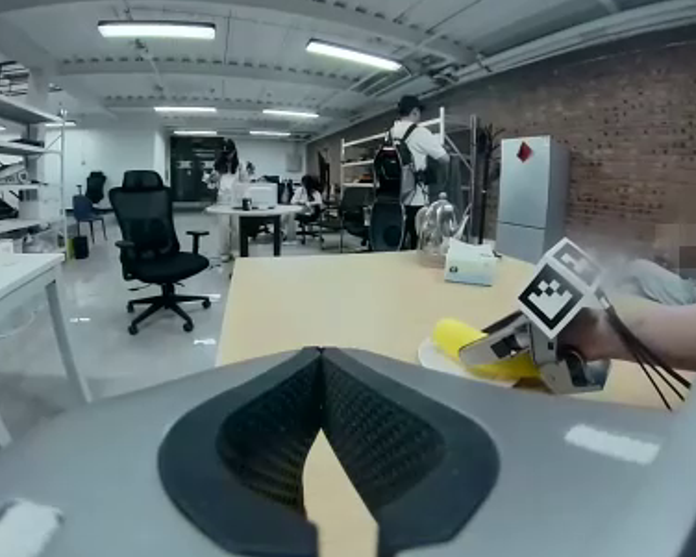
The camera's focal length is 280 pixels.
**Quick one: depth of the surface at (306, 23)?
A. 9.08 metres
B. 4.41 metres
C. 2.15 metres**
C

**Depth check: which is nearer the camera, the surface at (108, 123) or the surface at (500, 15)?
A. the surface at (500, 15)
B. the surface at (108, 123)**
A

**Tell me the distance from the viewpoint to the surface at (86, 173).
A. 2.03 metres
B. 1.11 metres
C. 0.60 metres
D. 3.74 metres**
D

